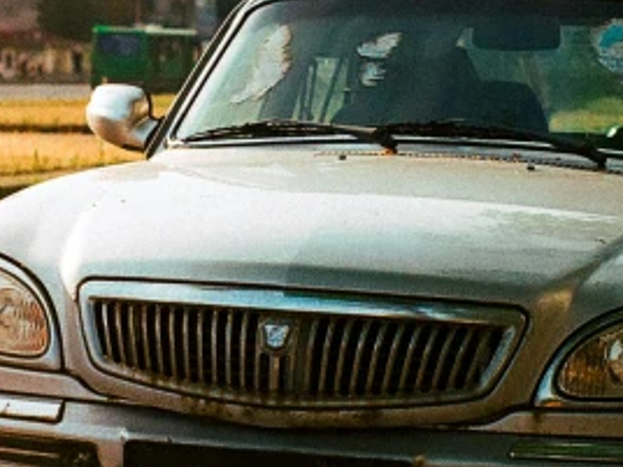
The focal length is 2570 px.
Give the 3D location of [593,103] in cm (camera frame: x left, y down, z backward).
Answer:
(-69, -32, -624)

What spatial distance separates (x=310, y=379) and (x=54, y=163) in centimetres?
2499

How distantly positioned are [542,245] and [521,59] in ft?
4.01

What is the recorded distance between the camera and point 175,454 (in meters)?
5.02

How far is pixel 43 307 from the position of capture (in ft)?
17.3

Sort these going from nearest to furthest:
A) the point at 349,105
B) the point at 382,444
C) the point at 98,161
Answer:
1. the point at 382,444
2. the point at 349,105
3. the point at 98,161

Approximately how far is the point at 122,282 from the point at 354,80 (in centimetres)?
140

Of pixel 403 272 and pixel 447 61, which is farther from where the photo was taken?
pixel 447 61

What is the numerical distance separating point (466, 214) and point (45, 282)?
0.88m

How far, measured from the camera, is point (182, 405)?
5.06 metres

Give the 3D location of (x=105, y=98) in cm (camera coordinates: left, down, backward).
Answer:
(54, -35, -679)

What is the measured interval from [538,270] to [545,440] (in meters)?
0.34

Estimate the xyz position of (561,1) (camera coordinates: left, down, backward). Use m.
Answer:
(-0.63, -0.58, -6.45)

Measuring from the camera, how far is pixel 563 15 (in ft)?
21.0

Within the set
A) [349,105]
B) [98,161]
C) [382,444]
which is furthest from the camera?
[98,161]

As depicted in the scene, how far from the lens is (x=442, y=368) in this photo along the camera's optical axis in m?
4.96

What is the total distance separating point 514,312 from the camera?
497 centimetres

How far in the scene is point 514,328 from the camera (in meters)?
4.96

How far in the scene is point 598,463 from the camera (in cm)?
493

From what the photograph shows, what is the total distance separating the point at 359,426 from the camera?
195 inches

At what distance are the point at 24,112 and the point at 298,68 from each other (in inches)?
2011

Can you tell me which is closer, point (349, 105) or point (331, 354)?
point (331, 354)
